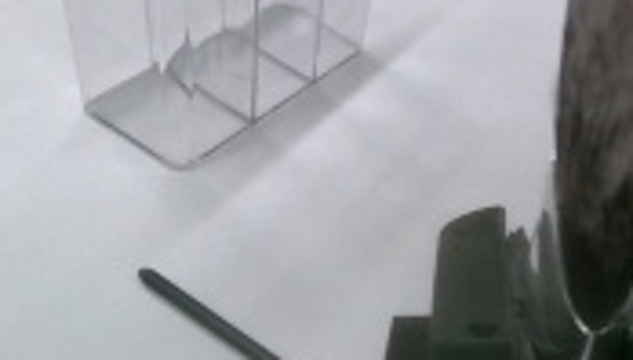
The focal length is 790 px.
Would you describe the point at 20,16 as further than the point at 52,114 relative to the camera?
Yes

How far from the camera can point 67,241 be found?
0.309 m

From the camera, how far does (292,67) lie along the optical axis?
1.194 ft

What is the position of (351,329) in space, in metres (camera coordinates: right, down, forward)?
(0.013, 0.055, 0.291)

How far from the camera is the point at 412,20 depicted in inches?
17.07

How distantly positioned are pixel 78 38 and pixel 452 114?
16.5cm

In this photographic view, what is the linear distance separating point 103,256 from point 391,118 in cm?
14.3

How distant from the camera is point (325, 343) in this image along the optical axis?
11.24 inches

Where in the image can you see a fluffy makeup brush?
(623, 132)

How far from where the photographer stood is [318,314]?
0.295m

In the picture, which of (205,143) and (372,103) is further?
(372,103)

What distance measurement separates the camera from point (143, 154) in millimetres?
345

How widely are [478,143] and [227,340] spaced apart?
6.11 inches

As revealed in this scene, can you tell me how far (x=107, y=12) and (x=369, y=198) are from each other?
121 millimetres

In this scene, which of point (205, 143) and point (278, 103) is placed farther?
point (278, 103)

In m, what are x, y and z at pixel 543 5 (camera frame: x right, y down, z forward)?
(0.135, -0.104, 0.460)

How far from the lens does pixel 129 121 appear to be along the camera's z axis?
345mm

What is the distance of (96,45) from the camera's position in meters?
0.326
